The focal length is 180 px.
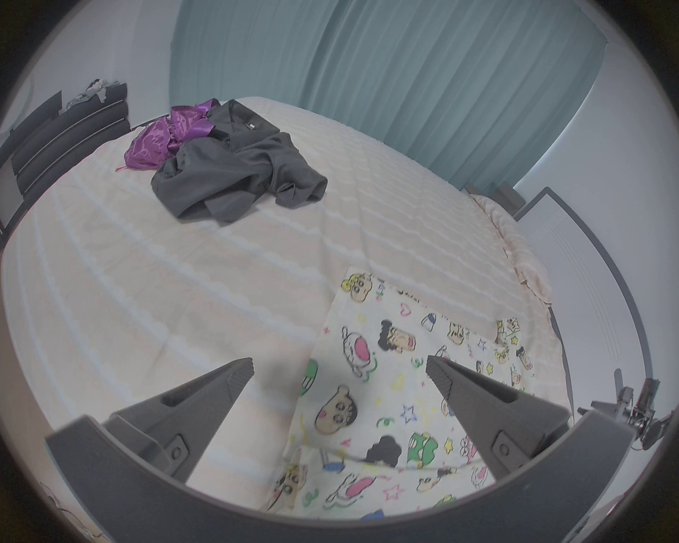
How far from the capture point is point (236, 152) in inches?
10.10

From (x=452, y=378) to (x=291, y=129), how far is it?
0.777m

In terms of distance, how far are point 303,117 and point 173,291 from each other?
94.2cm

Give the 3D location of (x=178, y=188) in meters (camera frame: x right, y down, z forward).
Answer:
(-0.216, -0.113, 0.185)

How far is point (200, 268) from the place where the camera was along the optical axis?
0.196m

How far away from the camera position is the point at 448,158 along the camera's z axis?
3.665 feet

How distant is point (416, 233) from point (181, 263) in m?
0.460

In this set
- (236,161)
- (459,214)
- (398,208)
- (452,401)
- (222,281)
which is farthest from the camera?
(459,214)

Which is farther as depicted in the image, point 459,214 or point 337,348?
point 459,214

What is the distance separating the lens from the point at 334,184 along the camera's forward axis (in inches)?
16.13

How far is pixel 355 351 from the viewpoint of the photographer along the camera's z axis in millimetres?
206

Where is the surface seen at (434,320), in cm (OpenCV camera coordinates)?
(15.7, 8.1, 27.7)

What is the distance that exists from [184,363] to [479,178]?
1891mm

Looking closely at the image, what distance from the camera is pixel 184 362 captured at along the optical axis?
13.7 centimetres

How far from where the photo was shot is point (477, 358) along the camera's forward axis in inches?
10.26

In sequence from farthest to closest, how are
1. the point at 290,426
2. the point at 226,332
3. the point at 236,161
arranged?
the point at 236,161 > the point at 226,332 > the point at 290,426

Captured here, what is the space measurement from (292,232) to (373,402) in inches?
10.19

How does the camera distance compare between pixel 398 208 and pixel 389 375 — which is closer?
pixel 389 375

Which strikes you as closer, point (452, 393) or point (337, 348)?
point (452, 393)

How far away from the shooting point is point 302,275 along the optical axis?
0.800 feet

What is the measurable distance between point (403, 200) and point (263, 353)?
1.716 ft

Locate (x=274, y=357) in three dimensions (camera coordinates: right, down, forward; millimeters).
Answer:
(-67, 90, 176)

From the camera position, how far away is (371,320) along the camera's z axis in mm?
237
